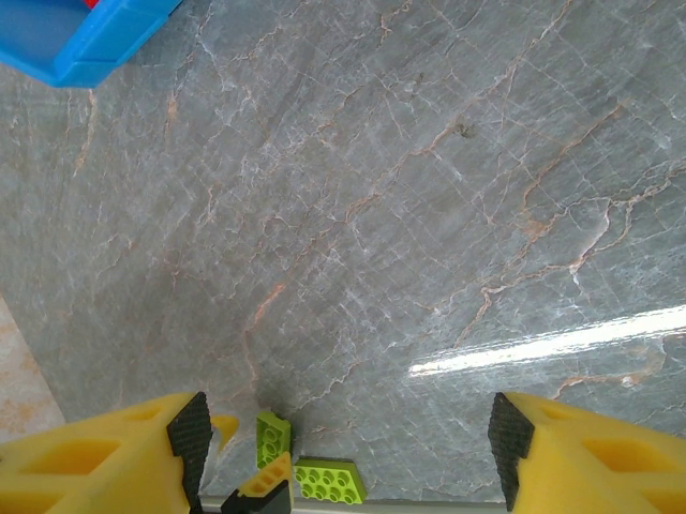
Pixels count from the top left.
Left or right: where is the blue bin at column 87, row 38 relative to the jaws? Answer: left
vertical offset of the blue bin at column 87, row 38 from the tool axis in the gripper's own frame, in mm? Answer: 81 up
